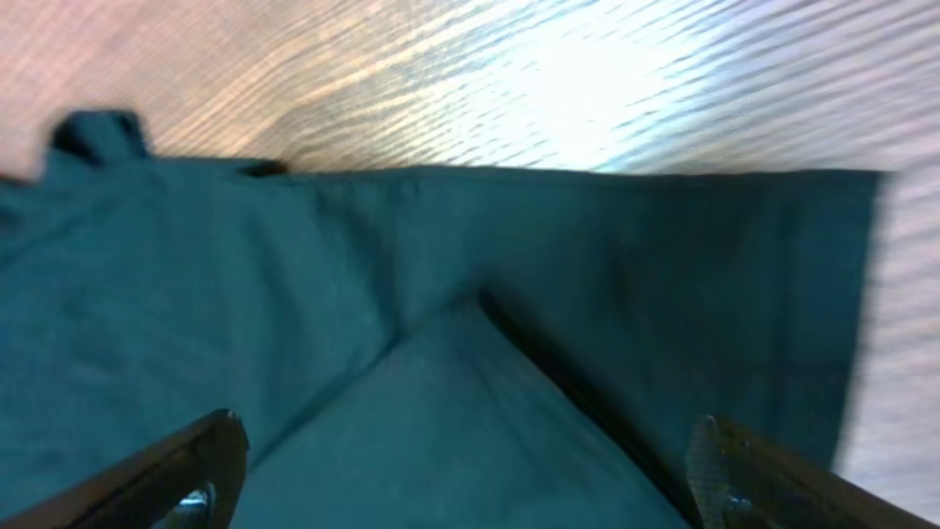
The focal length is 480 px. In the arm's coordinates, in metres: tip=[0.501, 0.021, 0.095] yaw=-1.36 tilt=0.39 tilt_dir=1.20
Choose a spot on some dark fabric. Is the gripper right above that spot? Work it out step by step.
Dark fabric: at (439, 324)
Spot straight below the gripper: (549, 298)
Gap right in the picture ≈ -0.047 m
Gap up in the picture ≈ -0.016 m
Picture right, in the arm's axes = (cos(yaw), sin(yaw)) = (cos(-1.36), sin(-1.36)) = (0.209, -0.978)
Picture up, in the arm's axes = (-sin(yaw), cos(yaw)) = (0.978, 0.209)
Move = gap right * picture right + gap up * picture up = -0.047 * (0.209, -0.978) + (-0.016) * (0.978, 0.209) = (-0.025, 0.043) m
New position = tip + move = (0.501, 0.021) + (-0.025, 0.043) = (0.476, 0.064) m
Distance to move = sqrt((-0.025)^2 + 0.043^2) = 0.050 m
Lined up (within 0.02 m)? 0.050 >= 0.02, so no
